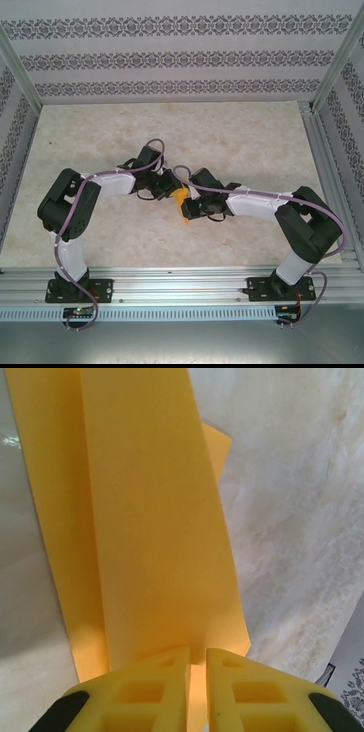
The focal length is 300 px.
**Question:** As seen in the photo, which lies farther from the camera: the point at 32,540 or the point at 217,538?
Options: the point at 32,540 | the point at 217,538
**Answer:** the point at 217,538

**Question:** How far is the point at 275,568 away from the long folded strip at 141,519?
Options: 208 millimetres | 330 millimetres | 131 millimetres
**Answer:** 131 millimetres

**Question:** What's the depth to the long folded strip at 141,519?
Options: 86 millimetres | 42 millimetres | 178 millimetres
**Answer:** 86 millimetres

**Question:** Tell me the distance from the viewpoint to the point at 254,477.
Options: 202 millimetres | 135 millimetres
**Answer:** 135 millimetres

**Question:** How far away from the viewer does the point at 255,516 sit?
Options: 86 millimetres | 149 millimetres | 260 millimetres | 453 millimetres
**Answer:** 149 millimetres

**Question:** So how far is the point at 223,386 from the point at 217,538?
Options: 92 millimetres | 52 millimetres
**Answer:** 52 millimetres

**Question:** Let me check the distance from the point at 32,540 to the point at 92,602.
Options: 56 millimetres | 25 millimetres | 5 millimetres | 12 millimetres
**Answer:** 25 millimetres

